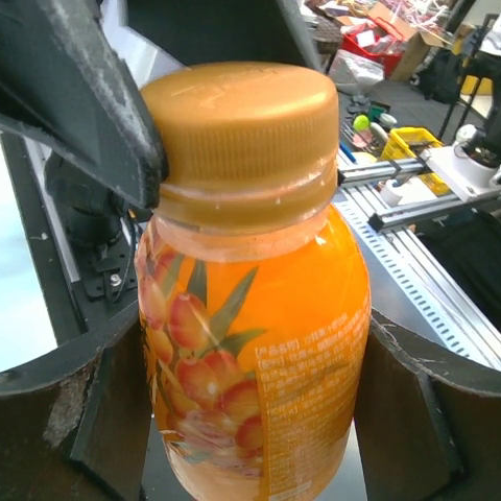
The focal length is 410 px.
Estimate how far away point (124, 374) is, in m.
0.097
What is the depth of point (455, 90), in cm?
345.2
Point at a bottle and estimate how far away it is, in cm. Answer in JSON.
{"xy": [256, 292], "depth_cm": 8.3}
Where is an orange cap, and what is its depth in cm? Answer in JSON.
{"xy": [248, 129], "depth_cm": 6.9}
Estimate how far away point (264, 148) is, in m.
0.071
